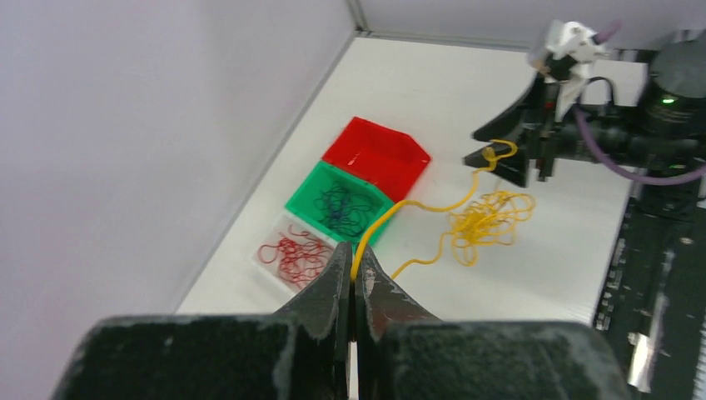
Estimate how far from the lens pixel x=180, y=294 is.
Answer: approximately 77.6 cm
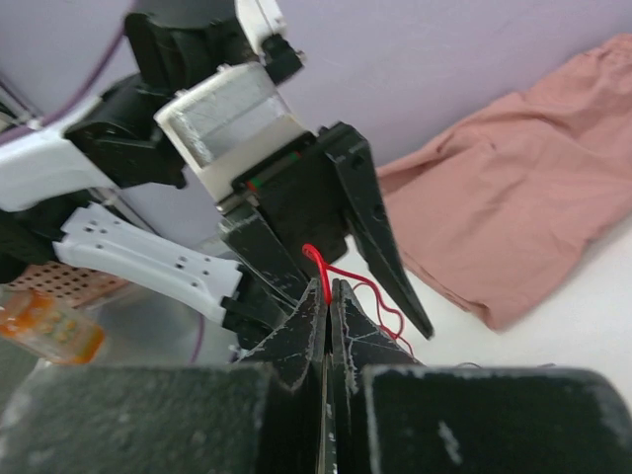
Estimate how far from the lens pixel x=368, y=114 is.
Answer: approximately 70.7 cm
